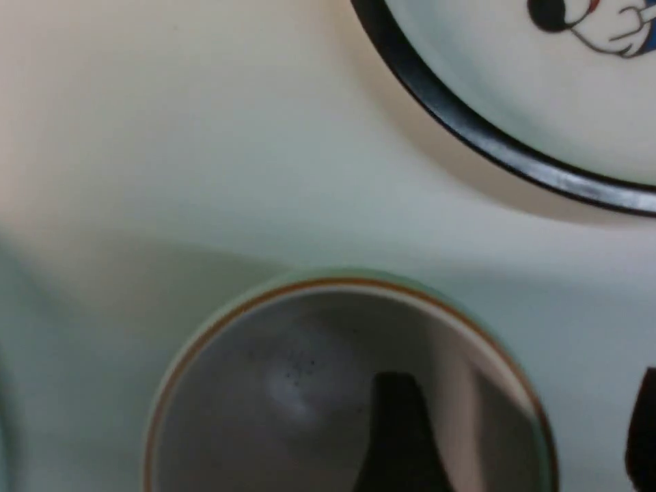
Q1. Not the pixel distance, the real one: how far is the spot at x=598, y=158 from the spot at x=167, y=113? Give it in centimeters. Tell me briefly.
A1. Estimated: 12.1 cm.

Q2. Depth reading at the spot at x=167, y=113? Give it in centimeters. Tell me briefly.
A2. 18.4 cm from the camera.

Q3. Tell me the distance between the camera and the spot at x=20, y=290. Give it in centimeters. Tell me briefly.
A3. 18.6 cm, roughly.

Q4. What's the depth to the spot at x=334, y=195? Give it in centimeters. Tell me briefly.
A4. Approximately 18.2 cm.

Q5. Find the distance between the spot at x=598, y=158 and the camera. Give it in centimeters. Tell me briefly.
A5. Looks like 16.8 cm.

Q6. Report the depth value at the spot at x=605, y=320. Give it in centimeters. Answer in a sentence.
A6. It's 17.9 cm away.

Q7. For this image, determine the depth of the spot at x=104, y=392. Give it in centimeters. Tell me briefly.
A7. Approximately 18.7 cm.

